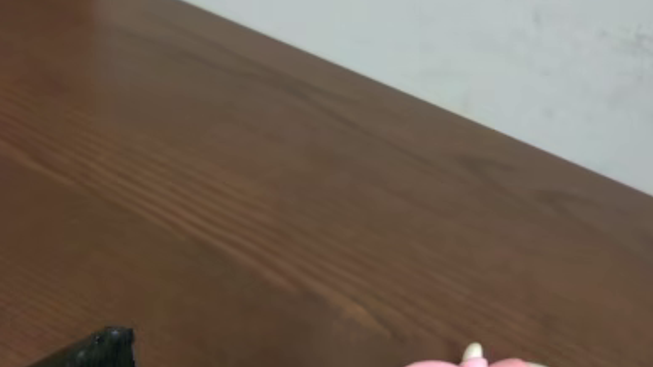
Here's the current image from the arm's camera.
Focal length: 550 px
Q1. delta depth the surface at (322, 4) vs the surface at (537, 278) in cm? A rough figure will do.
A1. 22

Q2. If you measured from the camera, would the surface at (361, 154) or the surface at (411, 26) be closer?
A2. surface at (361, 154)

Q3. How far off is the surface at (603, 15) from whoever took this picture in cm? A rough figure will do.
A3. 51

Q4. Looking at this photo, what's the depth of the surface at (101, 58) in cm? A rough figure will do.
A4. 53

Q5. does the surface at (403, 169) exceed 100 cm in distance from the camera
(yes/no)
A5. No

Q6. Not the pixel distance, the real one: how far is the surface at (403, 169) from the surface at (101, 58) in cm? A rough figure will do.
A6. 30

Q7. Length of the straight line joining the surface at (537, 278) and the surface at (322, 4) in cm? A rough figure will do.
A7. 40

